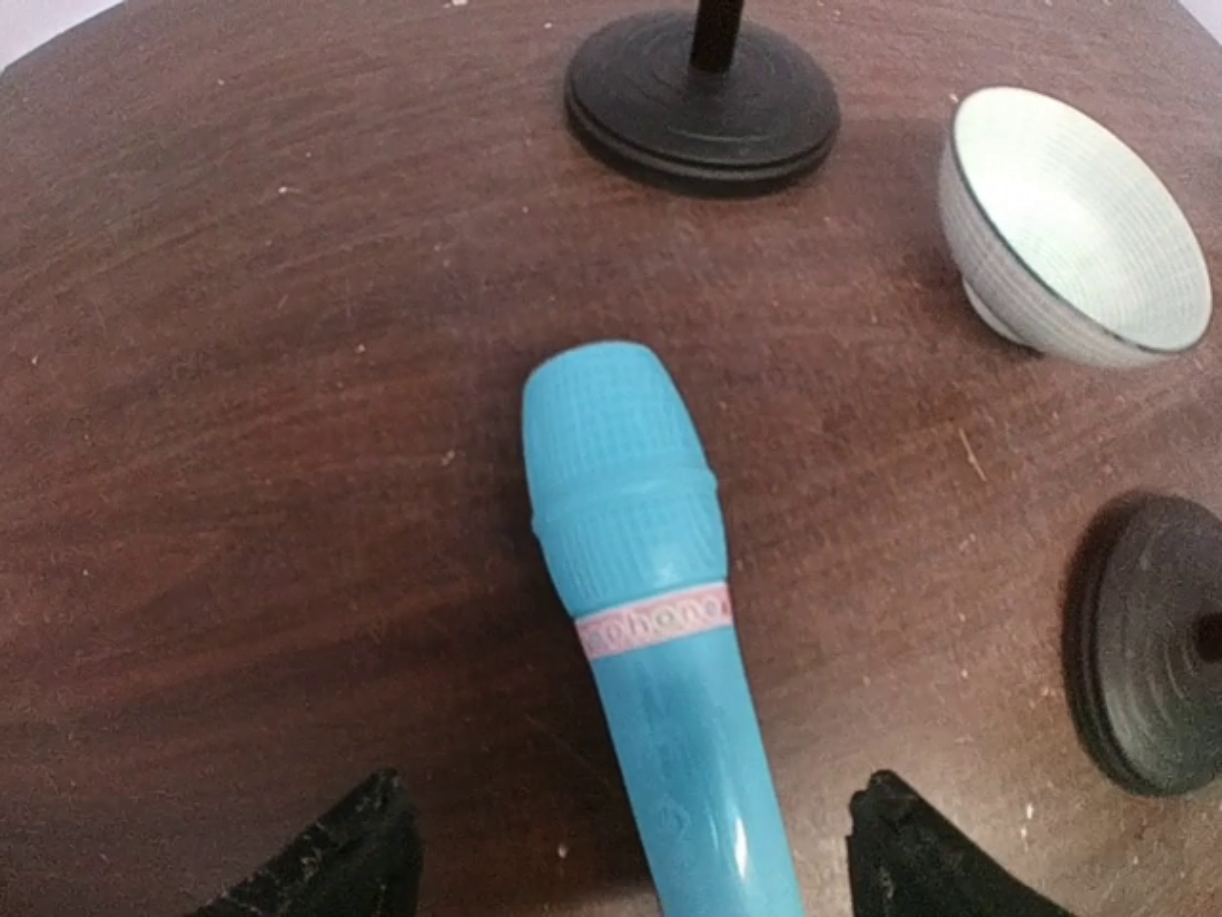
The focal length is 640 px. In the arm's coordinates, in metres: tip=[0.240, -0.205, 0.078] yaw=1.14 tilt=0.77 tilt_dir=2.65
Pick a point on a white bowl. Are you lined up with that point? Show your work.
White bowl: at (1075, 249)
Going straight down, the gripper lands at: (622, 781)
Gap right in the image ≈ 0.174 m
Gap up in the image ≈ 0.170 m
Image right, in the arm's axes = (cos(yaw), sin(yaw)) = (cos(1.14), sin(1.14)) = (0.418, 0.909)
Image up, in the arm's axes = (-sin(yaw), cos(yaw)) = (-0.909, 0.418)
Move = gap right × image right + gap up × image up = 0.174 × (0.418, 0.909) + 0.170 × (-0.909, 0.418) = (-0.082, 0.229) m
Goal = tip + move = (0.240, -0.205) + (-0.082, 0.229) = (0.158, 0.024) m
Distance to move = √((-0.082)² + 0.229²) = 0.243 m
Lined up (within 0.02 m)? 0.243 ≥ 0.02, so no
